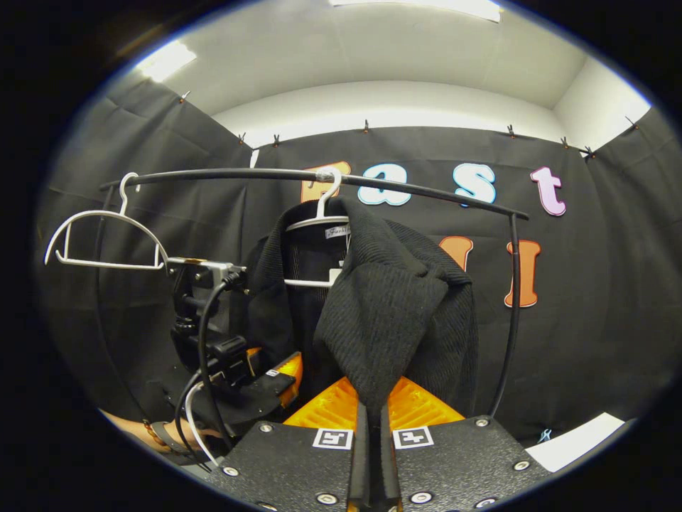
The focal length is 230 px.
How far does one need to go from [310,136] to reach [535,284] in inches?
57.83

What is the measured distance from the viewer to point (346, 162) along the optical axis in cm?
110.0

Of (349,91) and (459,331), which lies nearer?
(459,331)

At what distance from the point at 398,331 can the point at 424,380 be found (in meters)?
0.06

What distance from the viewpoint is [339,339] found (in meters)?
0.13

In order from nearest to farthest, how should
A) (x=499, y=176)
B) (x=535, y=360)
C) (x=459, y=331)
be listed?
(x=459, y=331)
(x=535, y=360)
(x=499, y=176)

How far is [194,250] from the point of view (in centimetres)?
90.7

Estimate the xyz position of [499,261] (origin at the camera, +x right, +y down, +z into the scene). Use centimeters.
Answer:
(63.5, 2.1, 75.6)

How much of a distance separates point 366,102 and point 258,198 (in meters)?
0.99

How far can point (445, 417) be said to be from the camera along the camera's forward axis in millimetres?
66

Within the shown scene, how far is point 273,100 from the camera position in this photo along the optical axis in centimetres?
141.6

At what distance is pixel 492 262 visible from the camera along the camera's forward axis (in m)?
0.77

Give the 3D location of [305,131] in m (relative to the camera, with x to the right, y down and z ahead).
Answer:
(-0.253, -0.911, 1.257)

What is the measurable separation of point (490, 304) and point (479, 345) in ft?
0.62

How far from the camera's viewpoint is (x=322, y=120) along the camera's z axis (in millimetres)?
1240

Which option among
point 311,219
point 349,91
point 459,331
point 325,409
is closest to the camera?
point 325,409

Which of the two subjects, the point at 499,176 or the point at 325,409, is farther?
the point at 499,176

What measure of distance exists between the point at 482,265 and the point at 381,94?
1420mm

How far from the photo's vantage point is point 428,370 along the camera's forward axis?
13.8 cm

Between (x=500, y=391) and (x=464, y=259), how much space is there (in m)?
0.61

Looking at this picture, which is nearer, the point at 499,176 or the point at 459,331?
the point at 459,331

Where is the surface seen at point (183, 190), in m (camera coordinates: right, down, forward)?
(-0.810, -0.375, 0.903)

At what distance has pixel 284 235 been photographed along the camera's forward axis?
14.00 inches
